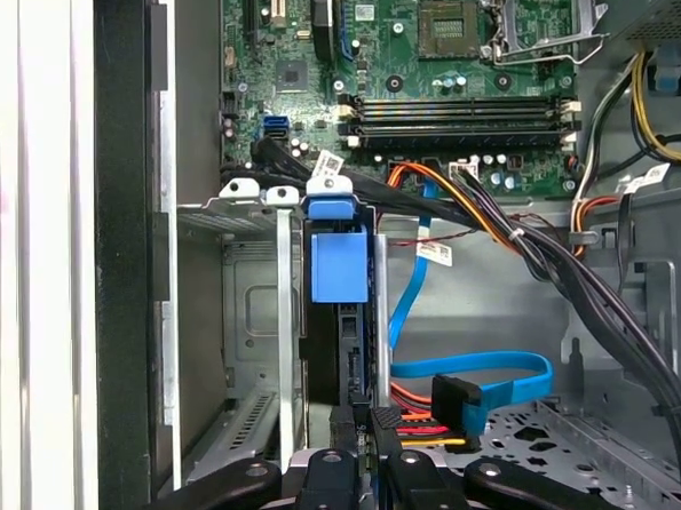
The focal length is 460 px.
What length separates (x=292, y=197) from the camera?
17.1 cm

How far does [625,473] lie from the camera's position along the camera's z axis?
214mm

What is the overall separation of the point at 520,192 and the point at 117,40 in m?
0.260

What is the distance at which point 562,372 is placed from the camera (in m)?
0.328

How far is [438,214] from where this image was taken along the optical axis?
0.264 metres

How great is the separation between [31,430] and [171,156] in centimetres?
29.1

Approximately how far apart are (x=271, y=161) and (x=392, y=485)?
198 mm

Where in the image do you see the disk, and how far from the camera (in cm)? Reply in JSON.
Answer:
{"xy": [339, 269], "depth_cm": 17.2}

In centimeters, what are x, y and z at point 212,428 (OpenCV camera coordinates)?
(-7.6, 10.2, 26.6)

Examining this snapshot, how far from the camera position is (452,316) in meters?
0.332

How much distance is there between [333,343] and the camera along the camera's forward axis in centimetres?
17.7

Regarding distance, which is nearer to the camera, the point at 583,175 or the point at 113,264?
the point at 113,264

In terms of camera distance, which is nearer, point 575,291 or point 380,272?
point 380,272

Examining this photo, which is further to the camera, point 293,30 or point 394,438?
point 293,30

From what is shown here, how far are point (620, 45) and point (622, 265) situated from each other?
15.3cm

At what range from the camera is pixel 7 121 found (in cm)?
33.8

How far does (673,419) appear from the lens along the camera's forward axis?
19.5cm

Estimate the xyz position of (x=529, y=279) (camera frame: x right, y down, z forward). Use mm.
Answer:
(138, 18, 332)
